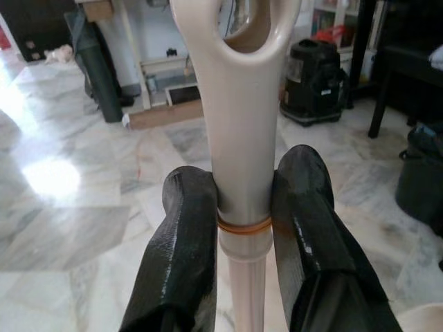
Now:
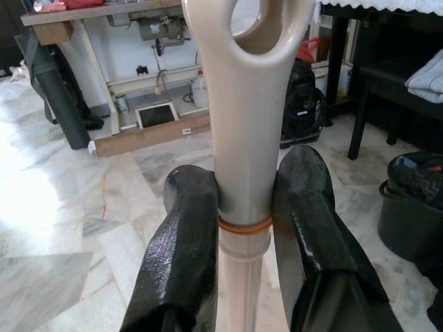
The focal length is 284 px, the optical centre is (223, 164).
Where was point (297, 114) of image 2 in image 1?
[321, 93]
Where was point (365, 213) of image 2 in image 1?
[383, 183]
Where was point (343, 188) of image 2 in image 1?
[363, 162]
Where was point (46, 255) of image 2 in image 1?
[90, 207]
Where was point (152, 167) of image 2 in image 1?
[182, 139]
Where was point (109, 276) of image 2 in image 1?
[146, 225]
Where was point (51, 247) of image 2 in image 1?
[93, 201]
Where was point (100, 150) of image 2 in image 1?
[133, 123]
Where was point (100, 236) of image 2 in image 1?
[137, 193]
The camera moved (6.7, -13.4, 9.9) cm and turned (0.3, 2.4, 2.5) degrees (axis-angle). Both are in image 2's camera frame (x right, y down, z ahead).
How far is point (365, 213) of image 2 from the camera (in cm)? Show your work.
Same point in image 1: (383, 183)
Lens distortion: small
Without the rotation = (383, 183) rotated by (-0.3, -2.4, -2.5) degrees = (368, 177)
Disparity in y = 177 - 213 = -36 px
Pixels from centre = 177 - 164 = 13 px
Depth = (focal length × move down - pixels from centre × move ahead) / disparity = (284 × (-13.4) - 13 × 9.9) / (-36) = (-3805.6 - 128.7) / (-36) = -3934.3 / (-36) = 109.3 cm
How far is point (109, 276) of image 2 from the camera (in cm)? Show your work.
Same point in image 1: (146, 225)
Lens distortion: small
Without the rotation = (146, 225) rotated by (-0.3, -2.4, -2.5) degrees = (136, 231)
Disparity in y = 231 - 276 = -45 px
Pixels from centre = 231 - 164 = 67 px
Depth = (focal length × move down - pixels from centre × move ahead) / disparity = (284 × (-13.4) - 67 × 9.9) / (-45) = (-3805.6 - 663.3) / (-45) = -4468.9 / (-45) = 99.3 cm
